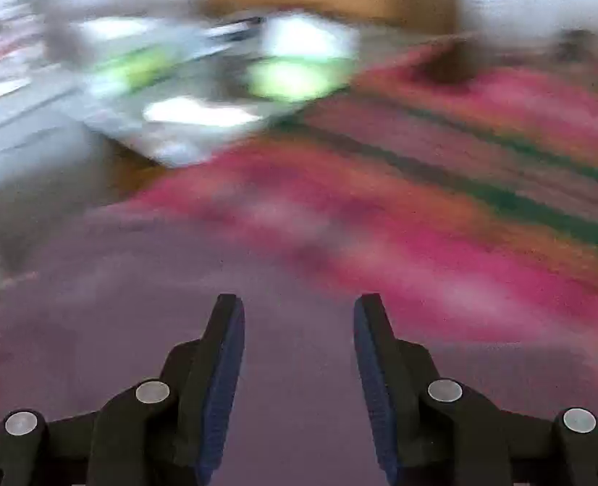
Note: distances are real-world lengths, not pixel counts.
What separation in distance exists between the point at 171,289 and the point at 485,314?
157mm

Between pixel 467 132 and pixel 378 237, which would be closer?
pixel 378 237

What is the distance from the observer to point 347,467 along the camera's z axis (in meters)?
0.154

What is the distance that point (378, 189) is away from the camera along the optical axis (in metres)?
0.278

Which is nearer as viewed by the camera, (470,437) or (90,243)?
(470,437)

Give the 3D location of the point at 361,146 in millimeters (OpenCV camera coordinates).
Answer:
(44, -67, 306)

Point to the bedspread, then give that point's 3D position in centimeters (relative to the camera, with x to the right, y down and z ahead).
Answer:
(594, 243), at (19.1, 0.5, 24.5)

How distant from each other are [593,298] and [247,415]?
0.653 ft

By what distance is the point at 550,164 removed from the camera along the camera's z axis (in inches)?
11.68

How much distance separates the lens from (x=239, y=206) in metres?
0.266

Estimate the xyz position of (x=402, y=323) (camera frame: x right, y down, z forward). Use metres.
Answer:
(0.051, 0.040, 0.215)

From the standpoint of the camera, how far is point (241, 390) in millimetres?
174

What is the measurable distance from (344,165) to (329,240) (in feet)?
0.217

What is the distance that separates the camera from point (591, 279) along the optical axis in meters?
0.227

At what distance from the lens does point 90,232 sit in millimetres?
222

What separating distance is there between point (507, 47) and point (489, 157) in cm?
23.6

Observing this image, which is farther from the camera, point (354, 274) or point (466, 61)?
point (466, 61)

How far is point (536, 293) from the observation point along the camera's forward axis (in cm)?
22.3
